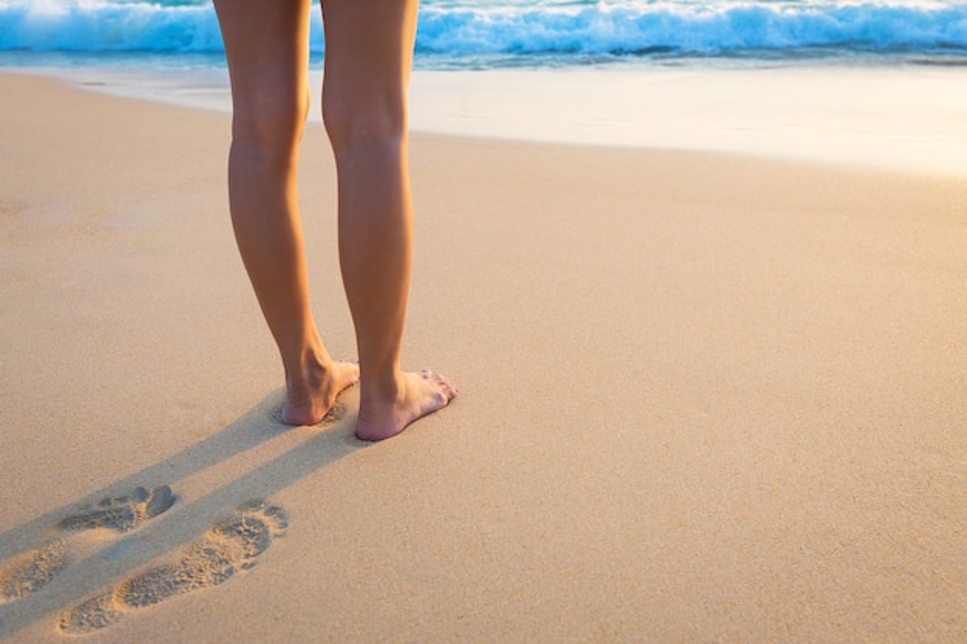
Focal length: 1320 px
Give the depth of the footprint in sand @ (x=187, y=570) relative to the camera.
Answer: 121 cm
